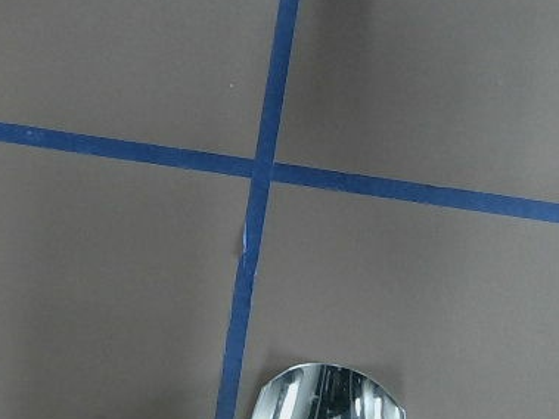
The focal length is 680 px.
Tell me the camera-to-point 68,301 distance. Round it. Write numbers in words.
thirty-five centimetres

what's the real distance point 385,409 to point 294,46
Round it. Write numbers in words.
nineteen centimetres

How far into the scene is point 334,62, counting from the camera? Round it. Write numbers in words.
thirty-six centimetres

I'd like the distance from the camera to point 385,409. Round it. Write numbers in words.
thirty-three centimetres

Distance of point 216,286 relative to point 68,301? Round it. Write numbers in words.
eight centimetres

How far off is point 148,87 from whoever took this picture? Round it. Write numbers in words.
thirty-six centimetres

